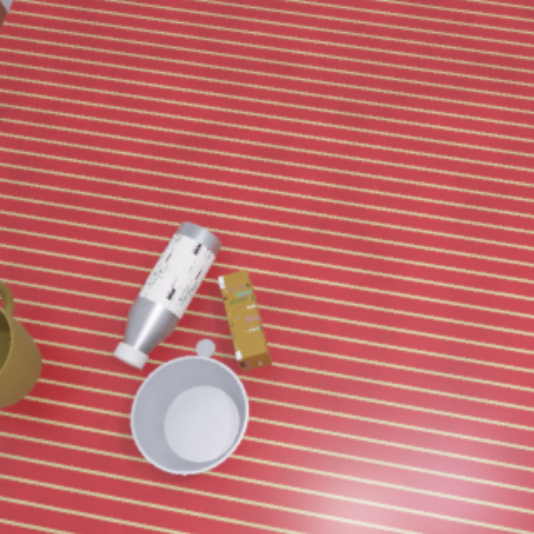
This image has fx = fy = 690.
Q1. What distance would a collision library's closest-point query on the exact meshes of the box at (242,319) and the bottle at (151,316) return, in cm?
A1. 2.2 centimetres

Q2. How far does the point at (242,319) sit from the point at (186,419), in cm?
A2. 11.2 centimetres

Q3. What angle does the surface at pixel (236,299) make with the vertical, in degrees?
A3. 90 degrees

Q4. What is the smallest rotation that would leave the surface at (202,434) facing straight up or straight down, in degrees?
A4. 0 degrees

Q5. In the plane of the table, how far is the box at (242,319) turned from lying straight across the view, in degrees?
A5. 77 degrees

